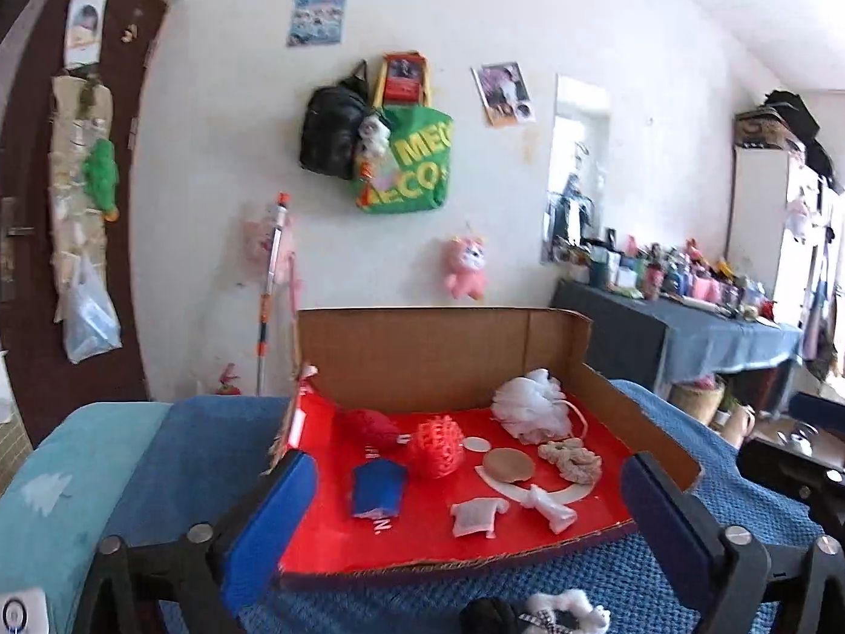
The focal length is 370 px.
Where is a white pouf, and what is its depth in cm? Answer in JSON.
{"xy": [531, 407], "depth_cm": 40.7}
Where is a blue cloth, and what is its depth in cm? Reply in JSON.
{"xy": [378, 492], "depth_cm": 30.1}
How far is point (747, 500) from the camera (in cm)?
30.9
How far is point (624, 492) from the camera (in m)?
0.100
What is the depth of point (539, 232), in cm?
147.4
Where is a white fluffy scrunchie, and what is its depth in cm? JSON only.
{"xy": [567, 622], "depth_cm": 19.8}
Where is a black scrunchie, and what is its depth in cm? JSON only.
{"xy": [485, 620], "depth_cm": 18.7}
